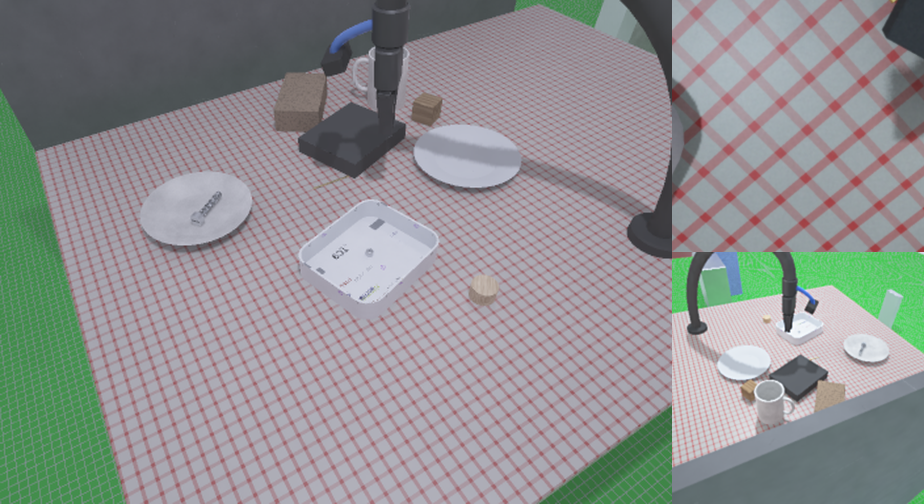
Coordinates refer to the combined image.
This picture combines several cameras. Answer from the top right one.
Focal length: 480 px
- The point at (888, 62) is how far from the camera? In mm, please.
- 225 mm.
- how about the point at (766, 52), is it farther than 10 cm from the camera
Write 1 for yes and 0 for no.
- 1
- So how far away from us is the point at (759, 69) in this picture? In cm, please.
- 23.4 cm.
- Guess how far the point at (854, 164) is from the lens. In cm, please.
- 24.2 cm.
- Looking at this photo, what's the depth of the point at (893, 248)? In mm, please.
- 253 mm.
